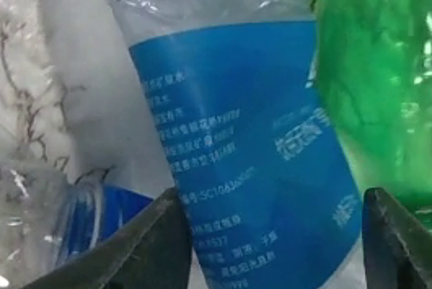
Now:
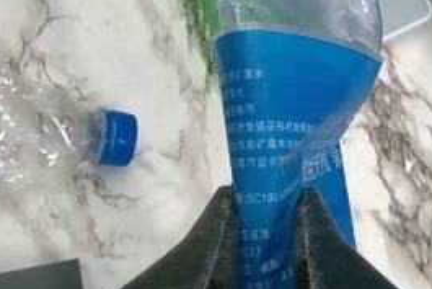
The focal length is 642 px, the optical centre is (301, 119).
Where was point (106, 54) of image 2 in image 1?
hidden
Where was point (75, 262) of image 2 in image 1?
out of view
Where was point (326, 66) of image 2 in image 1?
moved
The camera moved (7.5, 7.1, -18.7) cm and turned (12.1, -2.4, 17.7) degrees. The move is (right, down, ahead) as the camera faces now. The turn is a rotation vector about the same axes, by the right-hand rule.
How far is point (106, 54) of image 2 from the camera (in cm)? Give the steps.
Same point in image 1: hidden, so can't triangulate
Depth ≈ 37.8 cm
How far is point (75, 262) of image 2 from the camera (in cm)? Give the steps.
Same point in image 1: out of view, so can't triangulate
Depth ≈ 31.1 cm
